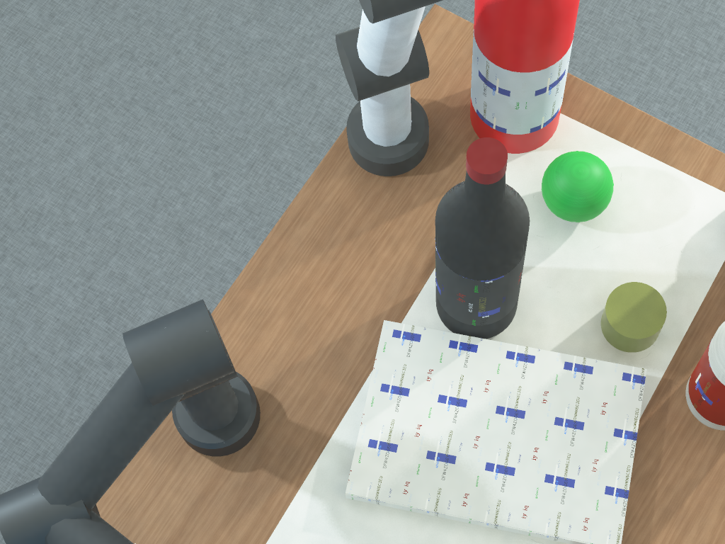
How far away from the viewer does the book at (498, 435) sit (centimetres)? -> About 118.7 centimetres from the camera.
How far away from the viewer does pixel (582, 282) sit (centimetres)? -> About 125.4 centimetres from the camera.
How far away from the viewer does pixel (529, 94) sit (centimetres)? -> About 120.0 centimetres from the camera.
